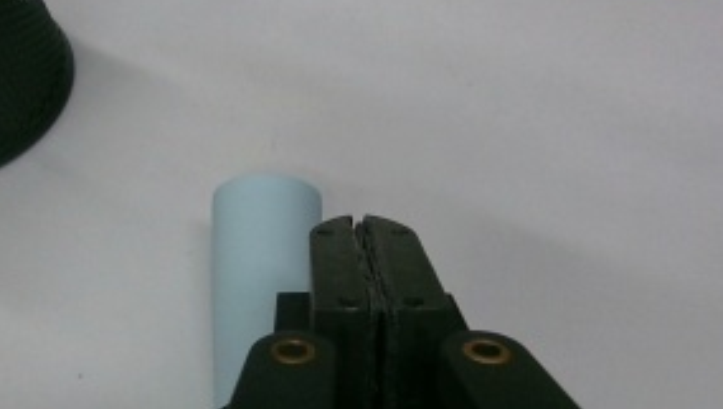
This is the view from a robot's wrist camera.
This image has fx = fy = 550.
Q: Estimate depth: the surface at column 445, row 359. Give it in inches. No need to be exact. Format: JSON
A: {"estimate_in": 3}
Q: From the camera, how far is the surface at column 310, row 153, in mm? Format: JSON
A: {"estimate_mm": 186}
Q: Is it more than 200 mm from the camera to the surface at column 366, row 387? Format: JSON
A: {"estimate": false}
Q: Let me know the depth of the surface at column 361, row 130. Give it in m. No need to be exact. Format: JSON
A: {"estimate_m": 0.19}
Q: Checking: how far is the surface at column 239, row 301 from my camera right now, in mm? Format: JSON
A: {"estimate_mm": 140}
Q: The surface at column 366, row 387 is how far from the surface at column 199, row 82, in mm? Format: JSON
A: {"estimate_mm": 149}
